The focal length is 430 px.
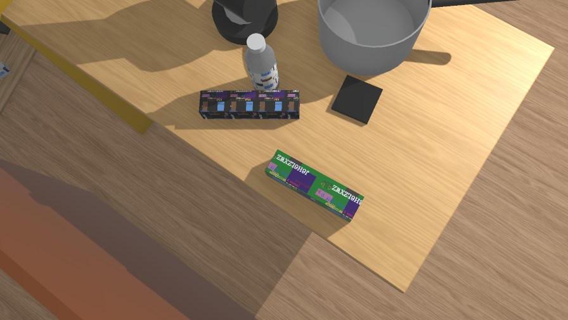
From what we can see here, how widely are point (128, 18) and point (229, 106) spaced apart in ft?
1.06

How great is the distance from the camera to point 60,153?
174.8cm

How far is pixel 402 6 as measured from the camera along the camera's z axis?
0.88 m

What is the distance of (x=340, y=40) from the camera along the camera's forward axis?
2.486 feet

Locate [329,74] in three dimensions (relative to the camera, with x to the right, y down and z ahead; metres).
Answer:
(0.091, -0.169, 0.856)

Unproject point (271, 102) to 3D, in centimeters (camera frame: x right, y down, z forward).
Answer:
(-2.3, -10.7, 80.7)

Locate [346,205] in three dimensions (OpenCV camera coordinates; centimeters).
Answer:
(10.8, 7.8, 74.8)

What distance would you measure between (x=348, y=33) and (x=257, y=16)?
0.624 ft

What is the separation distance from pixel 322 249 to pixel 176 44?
3.150 feet

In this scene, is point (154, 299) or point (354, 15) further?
point (154, 299)

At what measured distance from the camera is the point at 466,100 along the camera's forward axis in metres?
0.82

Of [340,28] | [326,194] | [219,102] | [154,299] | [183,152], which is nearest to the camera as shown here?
[326,194]

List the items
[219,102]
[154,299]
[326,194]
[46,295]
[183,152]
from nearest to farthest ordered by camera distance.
[46,295] < [326,194] < [219,102] < [154,299] < [183,152]

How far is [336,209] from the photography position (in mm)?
747

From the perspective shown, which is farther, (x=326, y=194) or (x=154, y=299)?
(x=154, y=299)

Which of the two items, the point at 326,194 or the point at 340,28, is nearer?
the point at 326,194

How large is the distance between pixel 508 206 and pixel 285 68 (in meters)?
1.14

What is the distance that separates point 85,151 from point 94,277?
105.8 cm

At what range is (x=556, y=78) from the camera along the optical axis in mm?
1687

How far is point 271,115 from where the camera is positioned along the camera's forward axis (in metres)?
0.82

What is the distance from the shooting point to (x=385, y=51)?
757mm

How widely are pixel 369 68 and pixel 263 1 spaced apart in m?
0.23

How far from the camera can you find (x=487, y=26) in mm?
859
